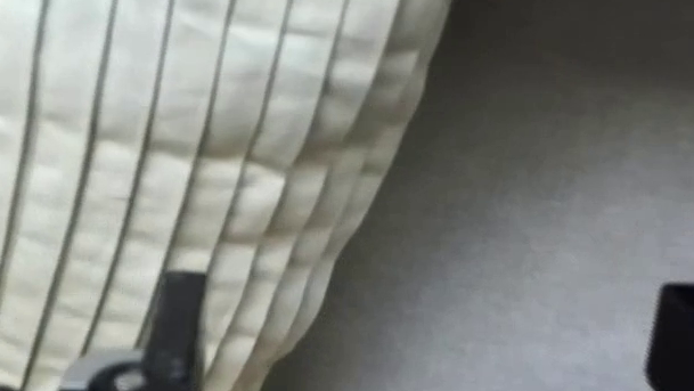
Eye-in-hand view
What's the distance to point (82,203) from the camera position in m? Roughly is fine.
0.22m.
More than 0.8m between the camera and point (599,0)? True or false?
False.
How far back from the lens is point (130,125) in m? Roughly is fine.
0.21m.
